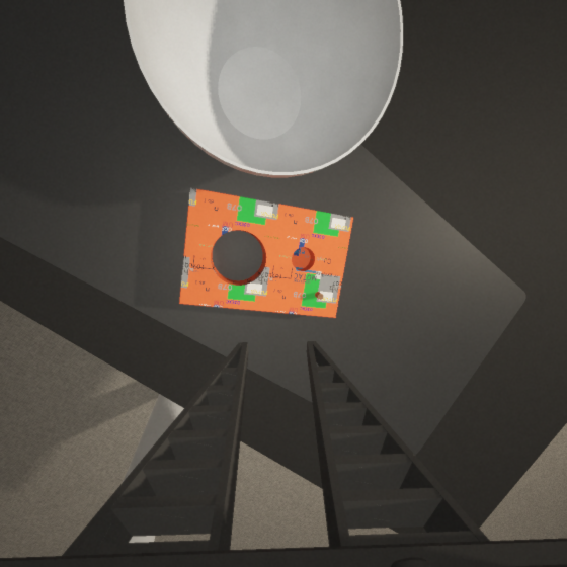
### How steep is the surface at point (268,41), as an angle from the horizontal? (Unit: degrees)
43 degrees.

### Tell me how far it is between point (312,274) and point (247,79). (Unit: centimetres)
16.6 cm.

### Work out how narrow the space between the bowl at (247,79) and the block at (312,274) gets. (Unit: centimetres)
2.4 cm.

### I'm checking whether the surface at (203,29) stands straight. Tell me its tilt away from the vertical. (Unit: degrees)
42 degrees.

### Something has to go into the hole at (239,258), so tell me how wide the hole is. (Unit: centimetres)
4.5 cm.

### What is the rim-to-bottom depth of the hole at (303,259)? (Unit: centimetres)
1.4 cm.

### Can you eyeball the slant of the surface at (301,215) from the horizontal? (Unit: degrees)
0 degrees.

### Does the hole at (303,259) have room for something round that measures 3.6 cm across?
No.

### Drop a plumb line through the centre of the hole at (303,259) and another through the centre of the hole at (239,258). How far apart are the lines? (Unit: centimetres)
5.4 cm.

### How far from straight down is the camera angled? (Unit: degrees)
15 degrees.

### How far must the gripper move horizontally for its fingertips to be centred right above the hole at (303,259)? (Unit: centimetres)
5.1 cm.

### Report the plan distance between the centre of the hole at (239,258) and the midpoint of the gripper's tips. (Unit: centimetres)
2.1 cm.

